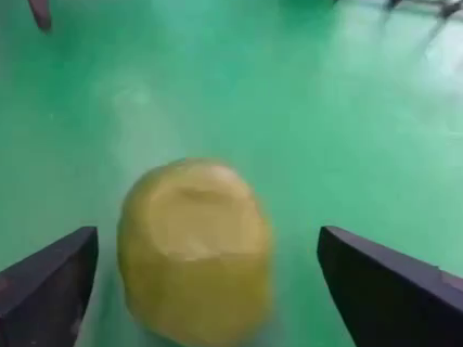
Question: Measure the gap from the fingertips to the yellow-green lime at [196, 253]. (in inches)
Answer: 1.0 inches

